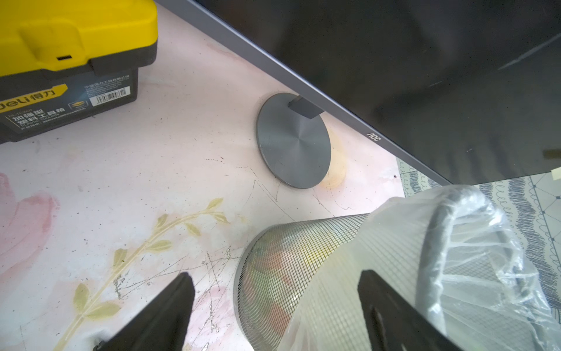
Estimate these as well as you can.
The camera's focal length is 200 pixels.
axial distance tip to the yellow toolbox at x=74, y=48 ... 0.101m.
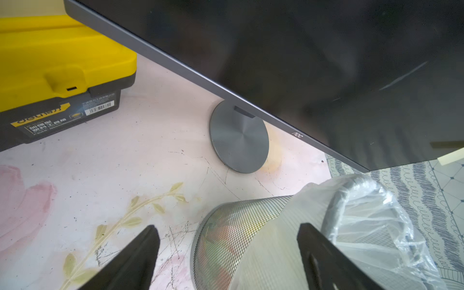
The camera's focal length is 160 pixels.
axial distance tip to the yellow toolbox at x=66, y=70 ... 0.104m.
